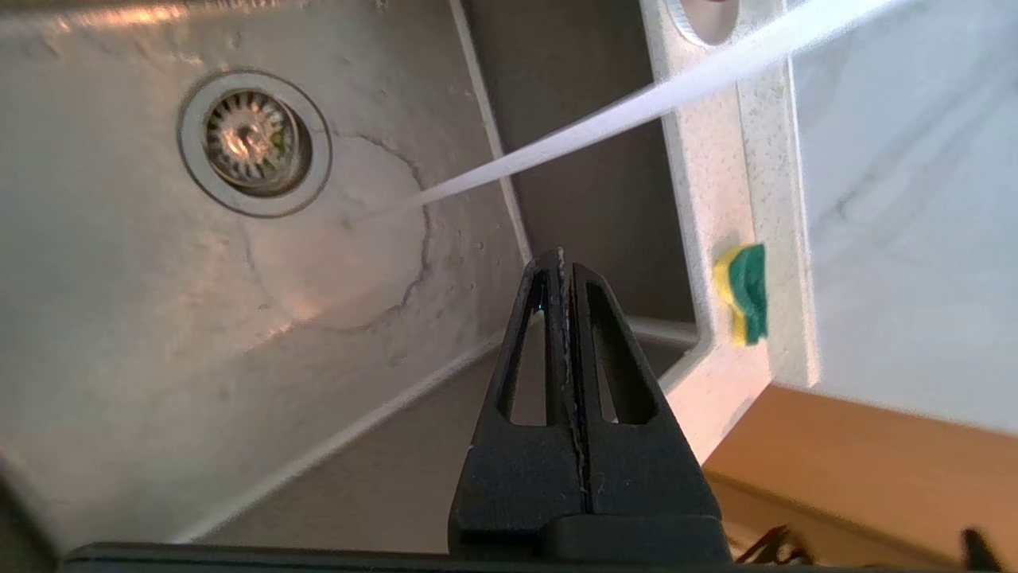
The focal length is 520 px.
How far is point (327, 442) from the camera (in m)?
0.454
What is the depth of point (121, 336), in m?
0.342
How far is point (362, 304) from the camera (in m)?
0.467
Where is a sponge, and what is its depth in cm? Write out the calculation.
Pixel: (746, 293)
Endpoints: (738, 246), (743, 345)
Size in the image = sqrt((743 - 738)^2 + (345 - 246)^2) = 99 px
Physical size: about 9.9 cm
Distance from the camera = focal length * physical size / size in the image = 520 * 9.9 / 99 = 52.0 cm
